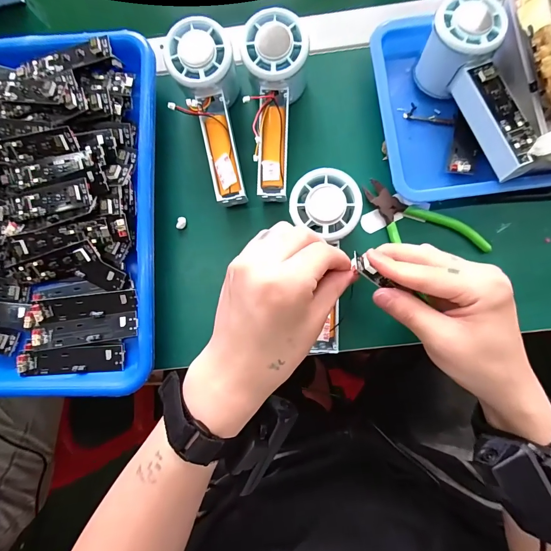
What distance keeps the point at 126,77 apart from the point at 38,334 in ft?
0.827

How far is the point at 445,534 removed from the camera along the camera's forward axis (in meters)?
0.302

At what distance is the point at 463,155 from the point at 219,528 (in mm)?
428

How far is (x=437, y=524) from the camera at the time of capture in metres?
0.307

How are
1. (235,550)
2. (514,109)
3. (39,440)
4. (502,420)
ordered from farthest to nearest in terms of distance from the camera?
1. (39,440)
2. (235,550)
3. (514,109)
4. (502,420)

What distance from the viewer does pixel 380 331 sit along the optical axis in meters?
0.303

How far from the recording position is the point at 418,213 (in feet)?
1.030

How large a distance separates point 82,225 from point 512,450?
37.0 cm

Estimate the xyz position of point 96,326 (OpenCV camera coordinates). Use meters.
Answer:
(-0.167, 0.048, 0.319)

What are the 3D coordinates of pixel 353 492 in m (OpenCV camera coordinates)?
(0.077, 0.212, 0.326)

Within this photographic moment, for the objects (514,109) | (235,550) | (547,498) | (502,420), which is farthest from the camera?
(235,550)

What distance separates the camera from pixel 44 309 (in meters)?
0.316

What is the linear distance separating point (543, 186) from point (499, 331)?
174 mm

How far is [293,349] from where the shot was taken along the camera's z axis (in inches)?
8.29

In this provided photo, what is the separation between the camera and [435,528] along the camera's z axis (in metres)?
0.305

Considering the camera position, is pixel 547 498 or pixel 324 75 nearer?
pixel 547 498

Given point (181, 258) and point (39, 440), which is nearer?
point (181, 258)

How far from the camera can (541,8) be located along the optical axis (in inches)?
9.71

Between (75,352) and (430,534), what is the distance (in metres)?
0.368

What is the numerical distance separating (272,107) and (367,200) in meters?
0.122

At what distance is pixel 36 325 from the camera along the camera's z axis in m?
0.317

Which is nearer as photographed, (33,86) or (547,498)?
(547,498)

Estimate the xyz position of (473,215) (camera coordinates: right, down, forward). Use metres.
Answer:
(0.189, -0.058, 0.315)
